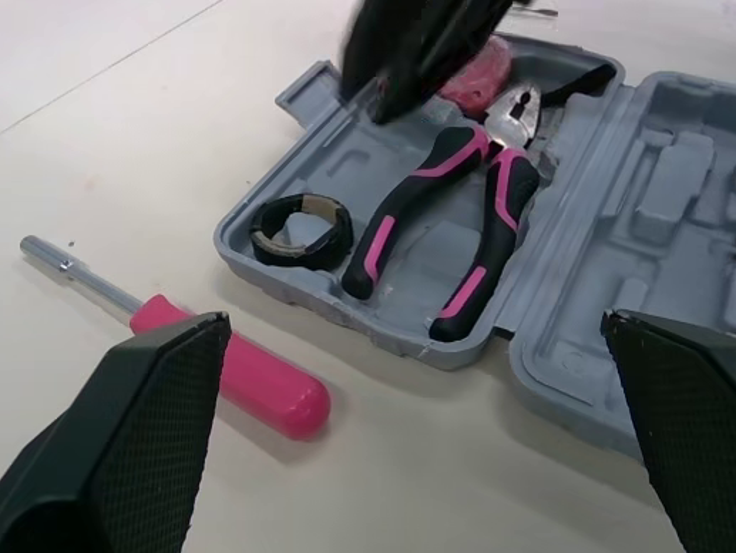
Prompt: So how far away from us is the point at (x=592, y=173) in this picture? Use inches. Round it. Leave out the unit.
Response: 9

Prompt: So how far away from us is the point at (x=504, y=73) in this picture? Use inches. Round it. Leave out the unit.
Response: 11

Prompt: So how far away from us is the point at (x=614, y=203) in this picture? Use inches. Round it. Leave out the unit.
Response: 9

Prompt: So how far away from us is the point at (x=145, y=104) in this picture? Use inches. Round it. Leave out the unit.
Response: 13

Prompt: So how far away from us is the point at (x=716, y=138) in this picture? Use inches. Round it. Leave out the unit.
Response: 10

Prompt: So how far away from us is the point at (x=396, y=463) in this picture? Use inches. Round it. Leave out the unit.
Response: 7

